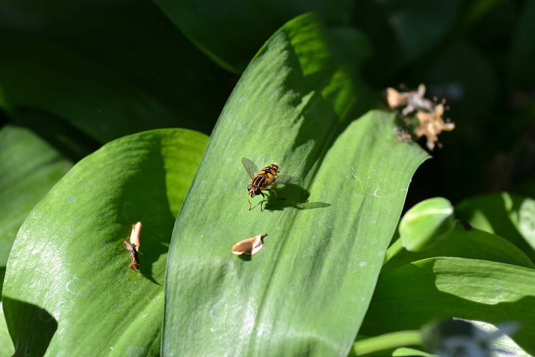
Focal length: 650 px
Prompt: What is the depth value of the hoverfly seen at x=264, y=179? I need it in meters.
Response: 0.182

